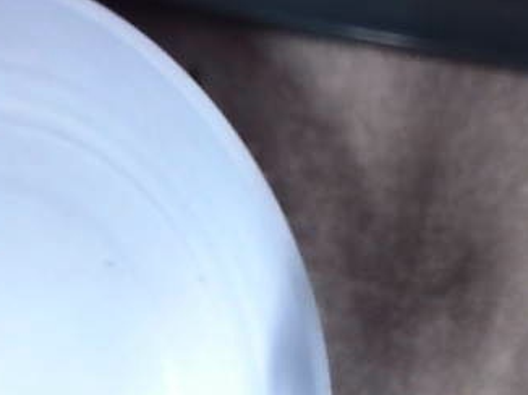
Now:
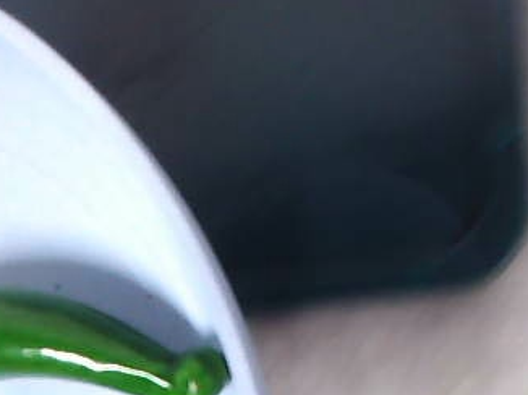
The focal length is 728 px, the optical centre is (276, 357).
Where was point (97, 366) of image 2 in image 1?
out of view
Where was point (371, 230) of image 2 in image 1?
out of view
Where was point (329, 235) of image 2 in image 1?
out of view
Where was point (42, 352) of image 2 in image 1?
out of view
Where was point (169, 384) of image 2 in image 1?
out of view
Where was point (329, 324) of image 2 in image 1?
[416, 72]
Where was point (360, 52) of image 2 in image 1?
out of view
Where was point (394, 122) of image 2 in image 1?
out of view
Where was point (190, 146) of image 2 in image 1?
out of view
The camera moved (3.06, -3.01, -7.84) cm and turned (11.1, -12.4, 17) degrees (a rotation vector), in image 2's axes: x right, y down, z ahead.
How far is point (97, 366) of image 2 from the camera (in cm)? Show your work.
In image 1: out of view, so can't triangulate
Depth by eye ≈ 13.9 cm
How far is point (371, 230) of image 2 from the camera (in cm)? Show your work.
In image 1: out of view, so can't triangulate
Depth by eye ≈ 21.9 cm
